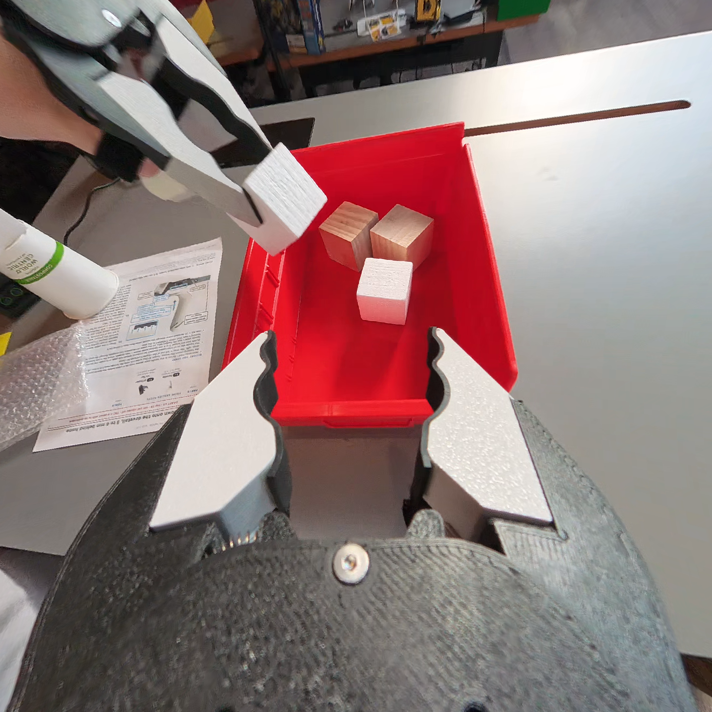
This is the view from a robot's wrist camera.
please estimate depth for the spot at pixel (297, 366)
In cm, please. Roughly is fine. Just the number.
34

Has the spot at pixel (616, 147) got more than 20 cm of space between it and the camera?
Yes

Is the spot at pixel (455, 257) nearer the camera than the spot at pixel (376, 8) is?
Yes

What's the range from the camera to the spot at pixel (636, 198)? In cm, please. Roughly is fine. Just the number.
35

So how far away from us is the spot at pixel (444, 287) in this picture? In cm, please. Roughly is fine. Just the number.
35

What is the distance between the camera and the spot at pixel (201, 478)? In cm, please. Roughly is fine. Just the number.
7

